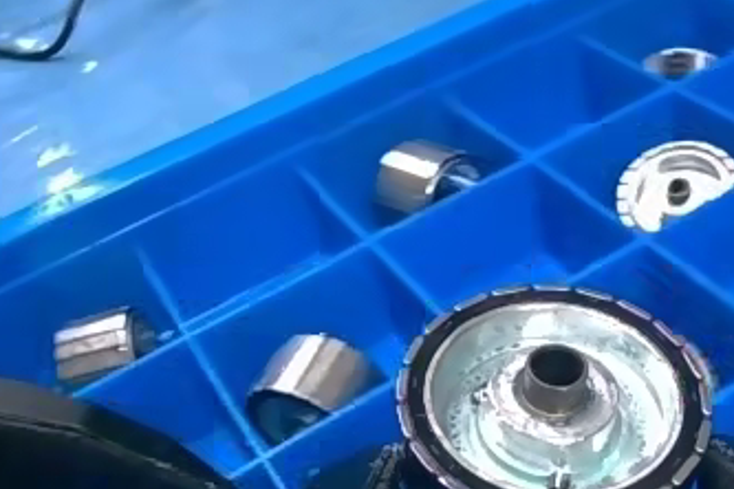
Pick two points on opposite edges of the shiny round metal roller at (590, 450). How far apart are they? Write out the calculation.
Physical size: about 3.3 cm
Endpoints: (408, 450), (704, 450)
Apparent size = 704 - 408 = 296 px
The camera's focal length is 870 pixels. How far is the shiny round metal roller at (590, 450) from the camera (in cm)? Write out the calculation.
Distance from the camera = focal length * physical size / apparent size = 870 * 3.3 / 296 = 9.7 cm
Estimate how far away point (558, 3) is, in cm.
26.7
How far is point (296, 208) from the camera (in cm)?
25.7
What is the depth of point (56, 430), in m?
0.145
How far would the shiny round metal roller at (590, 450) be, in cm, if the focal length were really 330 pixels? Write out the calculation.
Distance from the camera = focal length * physical size / apparent size = 330 * 3.3 / 296 = 3.7 cm
